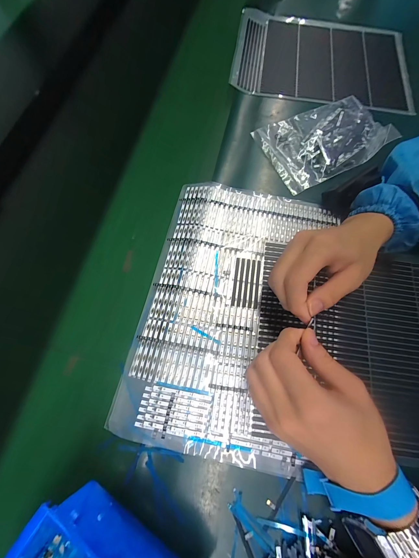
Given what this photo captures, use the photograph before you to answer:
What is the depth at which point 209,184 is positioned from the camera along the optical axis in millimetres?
333

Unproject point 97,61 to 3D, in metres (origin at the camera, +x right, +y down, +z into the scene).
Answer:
(-0.496, -0.974, 1.106)

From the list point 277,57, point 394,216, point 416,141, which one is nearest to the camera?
point 394,216

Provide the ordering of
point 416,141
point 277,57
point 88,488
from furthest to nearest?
1. point 277,57
2. point 416,141
3. point 88,488

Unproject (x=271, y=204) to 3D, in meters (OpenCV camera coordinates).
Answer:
(0.086, -0.100, 0.322)

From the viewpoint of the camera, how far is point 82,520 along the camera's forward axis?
175mm

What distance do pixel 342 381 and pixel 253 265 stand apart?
153 millimetres

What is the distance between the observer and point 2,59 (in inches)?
29.19

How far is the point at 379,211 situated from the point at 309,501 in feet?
0.978

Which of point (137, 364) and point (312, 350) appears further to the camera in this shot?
point (137, 364)

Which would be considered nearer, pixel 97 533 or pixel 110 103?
pixel 97 533

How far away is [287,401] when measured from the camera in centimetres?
17.6

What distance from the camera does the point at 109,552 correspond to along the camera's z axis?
0.551 feet

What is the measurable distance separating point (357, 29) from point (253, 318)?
2.031ft

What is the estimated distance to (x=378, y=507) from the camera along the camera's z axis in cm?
17.0

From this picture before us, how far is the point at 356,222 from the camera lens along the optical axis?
0.850 feet

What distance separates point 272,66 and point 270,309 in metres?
0.642

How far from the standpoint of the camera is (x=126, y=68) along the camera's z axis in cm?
119.4

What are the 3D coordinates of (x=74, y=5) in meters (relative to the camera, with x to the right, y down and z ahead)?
(-0.521, -1.065, 0.967)

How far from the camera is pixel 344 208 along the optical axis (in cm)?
30.4

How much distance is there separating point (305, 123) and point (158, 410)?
0.443m

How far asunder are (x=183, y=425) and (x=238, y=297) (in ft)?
0.468
